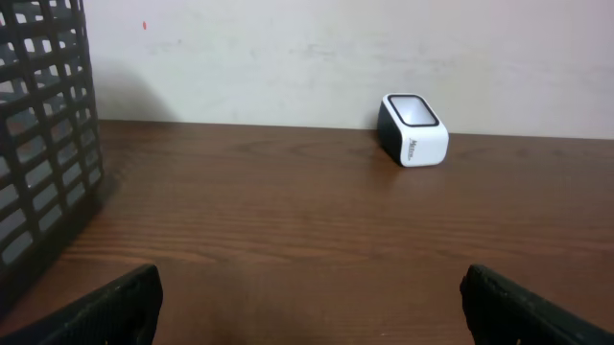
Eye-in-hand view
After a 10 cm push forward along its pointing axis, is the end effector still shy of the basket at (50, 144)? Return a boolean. true
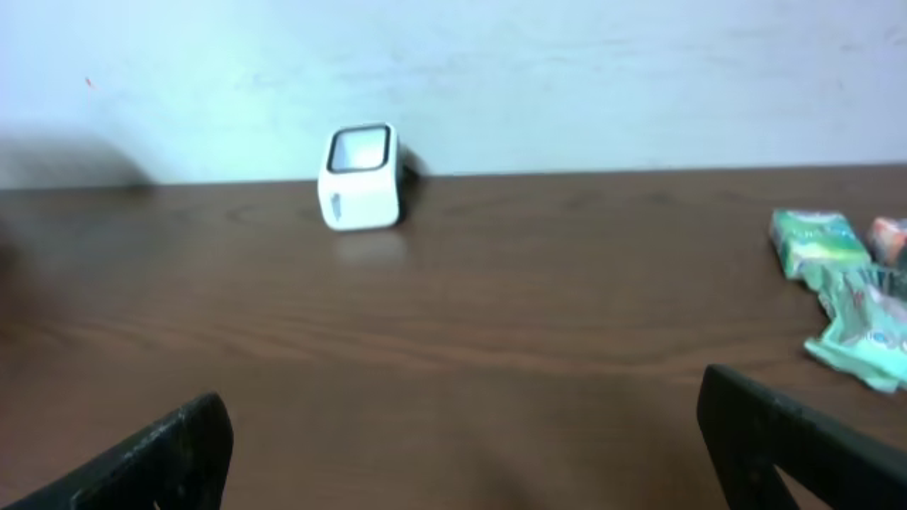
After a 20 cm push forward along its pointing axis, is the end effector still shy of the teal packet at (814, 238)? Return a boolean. true
